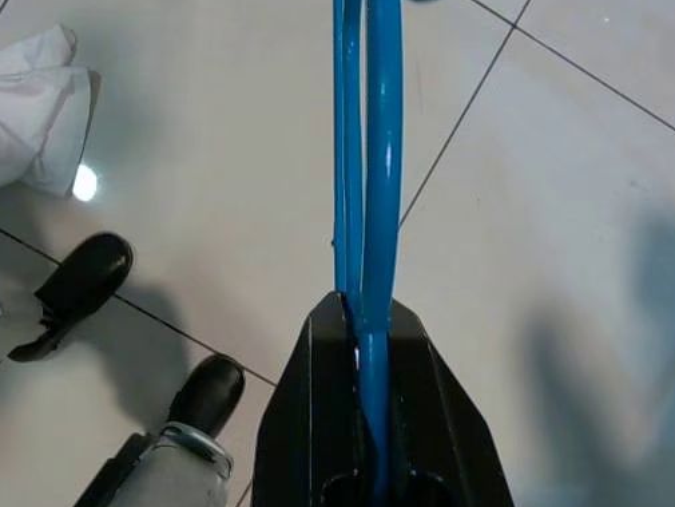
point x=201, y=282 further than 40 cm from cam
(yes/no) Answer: Yes.
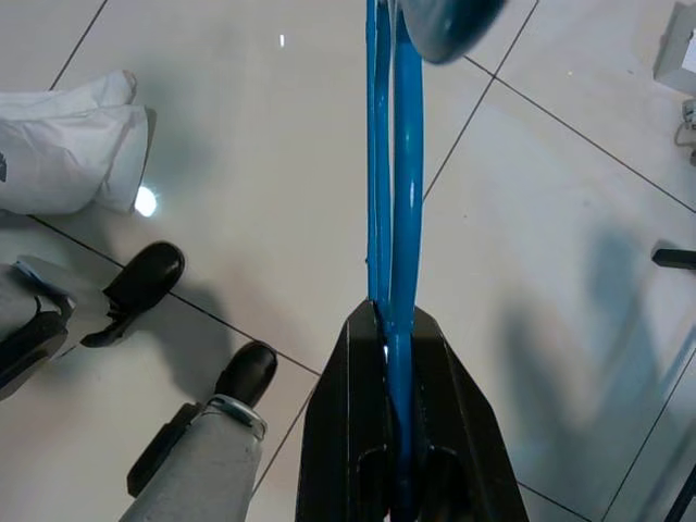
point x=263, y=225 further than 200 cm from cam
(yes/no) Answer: No.
